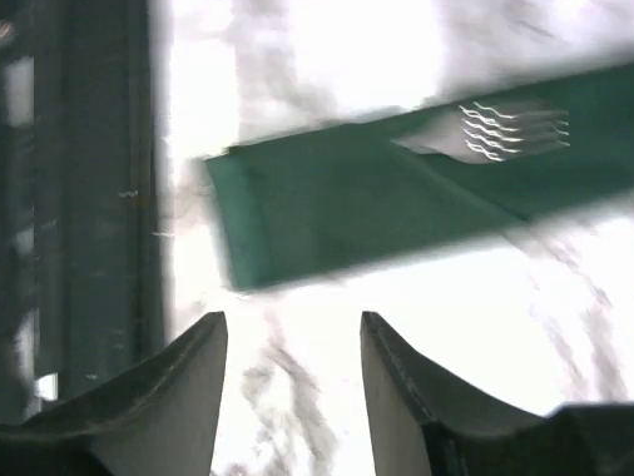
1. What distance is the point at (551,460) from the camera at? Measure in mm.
Somewhere near 38 mm.
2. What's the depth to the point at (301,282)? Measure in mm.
Around 281 mm.
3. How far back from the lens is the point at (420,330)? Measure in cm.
28.0 cm from the camera.
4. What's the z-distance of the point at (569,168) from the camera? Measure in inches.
10.1 in.
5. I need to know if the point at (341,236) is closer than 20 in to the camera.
yep
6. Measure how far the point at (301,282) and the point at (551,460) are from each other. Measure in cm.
My estimate is 24.5 cm.
